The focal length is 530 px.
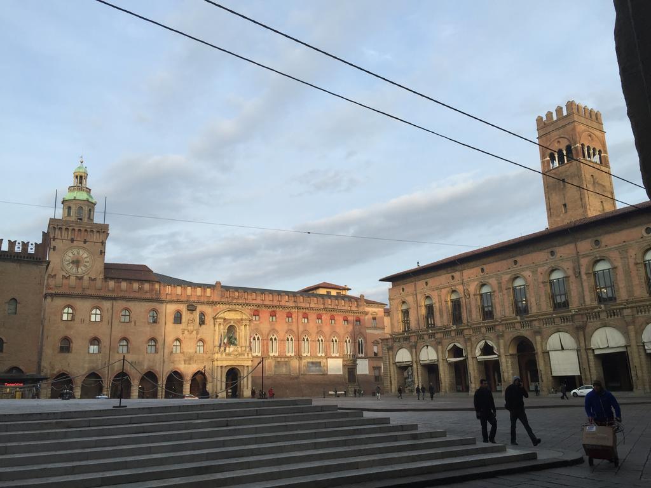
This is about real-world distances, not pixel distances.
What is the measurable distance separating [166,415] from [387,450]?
414 centimetres

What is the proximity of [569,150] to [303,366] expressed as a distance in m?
35.3

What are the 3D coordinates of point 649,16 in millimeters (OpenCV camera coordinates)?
(2436, -1714, 4020)

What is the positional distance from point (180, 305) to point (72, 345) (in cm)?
1022

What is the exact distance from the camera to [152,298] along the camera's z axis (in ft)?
165

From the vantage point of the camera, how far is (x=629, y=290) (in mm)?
32406

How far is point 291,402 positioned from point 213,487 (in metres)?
5.01

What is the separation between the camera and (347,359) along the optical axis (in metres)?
59.8

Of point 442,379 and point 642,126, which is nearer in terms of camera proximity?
point 642,126

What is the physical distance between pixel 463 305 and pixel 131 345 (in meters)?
29.3

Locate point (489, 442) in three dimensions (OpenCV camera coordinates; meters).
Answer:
(3.40, 4.11, 11.05)

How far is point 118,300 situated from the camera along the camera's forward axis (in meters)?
48.8

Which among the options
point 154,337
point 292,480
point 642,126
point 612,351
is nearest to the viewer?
point 642,126

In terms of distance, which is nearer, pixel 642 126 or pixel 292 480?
pixel 642 126

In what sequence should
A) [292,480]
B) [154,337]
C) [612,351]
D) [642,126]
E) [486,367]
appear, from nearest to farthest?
1. [642,126]
2. [292,480]
3. [612,351]
4. [486,367]
5. [154,337]

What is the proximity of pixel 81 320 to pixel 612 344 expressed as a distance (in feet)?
135

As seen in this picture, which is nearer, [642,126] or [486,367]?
[642,126]

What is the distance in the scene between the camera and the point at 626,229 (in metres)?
32.8

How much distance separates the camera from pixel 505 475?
8617mm

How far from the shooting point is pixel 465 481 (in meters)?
8.30

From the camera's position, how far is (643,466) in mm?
8664

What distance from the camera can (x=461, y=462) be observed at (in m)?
9.04

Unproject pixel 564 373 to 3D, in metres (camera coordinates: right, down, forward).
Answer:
(15.47, 8.42, 34.62)
